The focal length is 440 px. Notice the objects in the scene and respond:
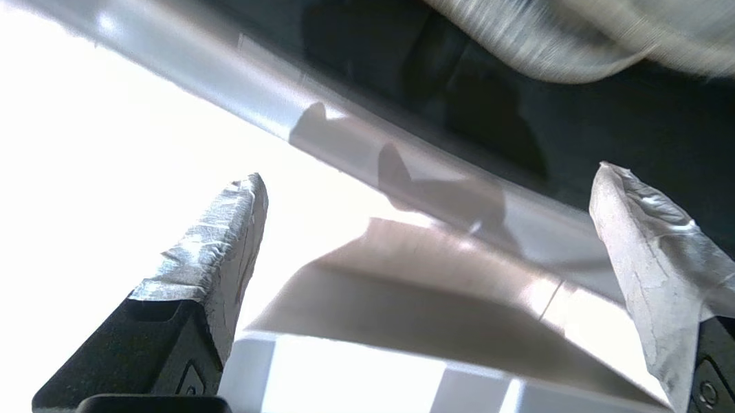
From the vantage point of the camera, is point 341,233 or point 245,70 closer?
point 245,70

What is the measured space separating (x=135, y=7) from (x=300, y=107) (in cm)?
9.9

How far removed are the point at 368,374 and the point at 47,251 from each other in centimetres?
44.3

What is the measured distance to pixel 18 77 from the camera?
57.5 centimetres

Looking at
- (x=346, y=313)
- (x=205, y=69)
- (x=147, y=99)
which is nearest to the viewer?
(x=205, y=69)

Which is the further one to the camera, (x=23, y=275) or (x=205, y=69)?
(x=23, y=275)

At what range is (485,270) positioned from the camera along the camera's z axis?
23.42 inches

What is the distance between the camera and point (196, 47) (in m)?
0.256

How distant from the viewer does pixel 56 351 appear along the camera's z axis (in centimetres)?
59.5

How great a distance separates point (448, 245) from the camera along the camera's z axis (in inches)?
23.47

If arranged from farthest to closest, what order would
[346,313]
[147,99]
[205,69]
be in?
[147,99], [346,313], [205,69]

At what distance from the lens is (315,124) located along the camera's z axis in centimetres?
27.6

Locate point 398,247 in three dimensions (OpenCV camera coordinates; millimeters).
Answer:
(42, 55, 597)

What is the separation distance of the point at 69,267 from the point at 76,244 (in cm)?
3.1

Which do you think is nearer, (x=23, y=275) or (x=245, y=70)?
(x=245, y=70)

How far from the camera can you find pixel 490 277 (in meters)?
0.596

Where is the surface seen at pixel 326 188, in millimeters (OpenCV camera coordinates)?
(-54, -24, 592)

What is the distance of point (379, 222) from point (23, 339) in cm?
47.9

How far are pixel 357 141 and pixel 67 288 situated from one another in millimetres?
515

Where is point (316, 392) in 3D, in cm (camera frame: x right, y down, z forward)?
(-6.8, 24.9, 60.4)

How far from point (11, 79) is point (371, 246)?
1.633ft

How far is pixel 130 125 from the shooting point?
0.583m

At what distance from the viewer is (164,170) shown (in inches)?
23.11
